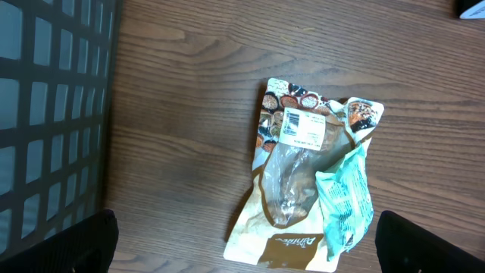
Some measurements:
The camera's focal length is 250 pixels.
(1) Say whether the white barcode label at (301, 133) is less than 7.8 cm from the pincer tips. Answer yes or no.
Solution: no
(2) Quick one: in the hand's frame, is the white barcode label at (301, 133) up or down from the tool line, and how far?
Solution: down 4.5 cm
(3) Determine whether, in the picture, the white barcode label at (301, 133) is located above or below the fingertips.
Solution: above
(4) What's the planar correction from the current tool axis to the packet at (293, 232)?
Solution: right 6.1 cm / down 16.1 cm
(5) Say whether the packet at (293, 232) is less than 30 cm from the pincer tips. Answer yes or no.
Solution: yes
